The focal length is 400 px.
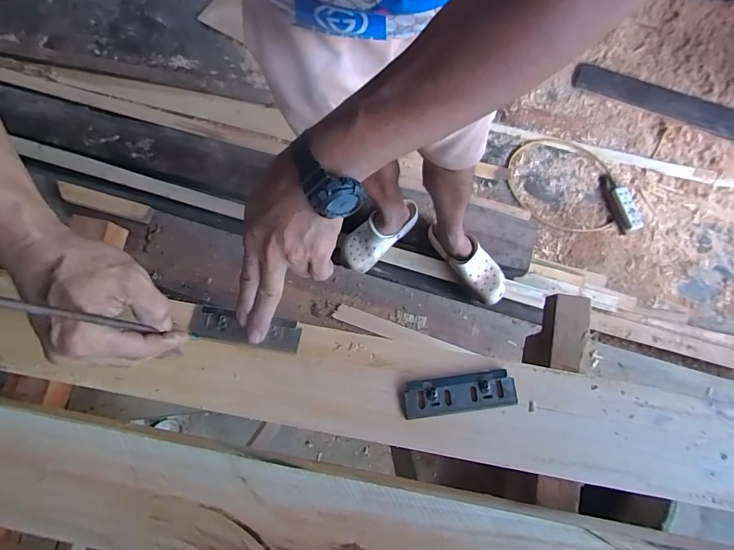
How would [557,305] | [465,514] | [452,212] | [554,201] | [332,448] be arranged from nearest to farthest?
[465,514] < [557,305] < [452,212] < [332,448] < [554,201]

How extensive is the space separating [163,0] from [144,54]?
24.0 cm

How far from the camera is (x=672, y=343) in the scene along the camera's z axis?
46.23 inches

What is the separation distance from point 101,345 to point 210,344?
112mm

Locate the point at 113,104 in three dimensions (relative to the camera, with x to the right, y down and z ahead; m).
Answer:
(-0.936, -0.628, 1.463)

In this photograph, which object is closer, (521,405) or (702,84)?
(521,405)

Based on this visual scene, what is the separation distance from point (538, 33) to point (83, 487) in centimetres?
52.7

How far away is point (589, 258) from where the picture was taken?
4.244 ft

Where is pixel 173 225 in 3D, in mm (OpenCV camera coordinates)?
(-566, -145, 1164)

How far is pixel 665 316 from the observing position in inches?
48.23

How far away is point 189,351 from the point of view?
39.7 cm

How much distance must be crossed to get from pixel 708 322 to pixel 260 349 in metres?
1.417

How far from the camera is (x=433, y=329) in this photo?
41.61 inches

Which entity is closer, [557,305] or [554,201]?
[557,305]

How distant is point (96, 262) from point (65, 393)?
26.9 cm

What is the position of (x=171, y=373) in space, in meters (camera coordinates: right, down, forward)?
(-0.194, 0.098, 0.395)

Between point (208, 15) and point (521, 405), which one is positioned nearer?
point (521, 405)

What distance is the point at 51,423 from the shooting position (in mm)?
393

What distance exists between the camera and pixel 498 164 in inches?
54.64

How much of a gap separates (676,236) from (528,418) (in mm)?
1308

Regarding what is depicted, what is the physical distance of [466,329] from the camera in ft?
3.481

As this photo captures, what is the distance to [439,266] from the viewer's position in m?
1.208

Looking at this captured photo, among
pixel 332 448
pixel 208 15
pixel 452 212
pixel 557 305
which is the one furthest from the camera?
pixel 208 15
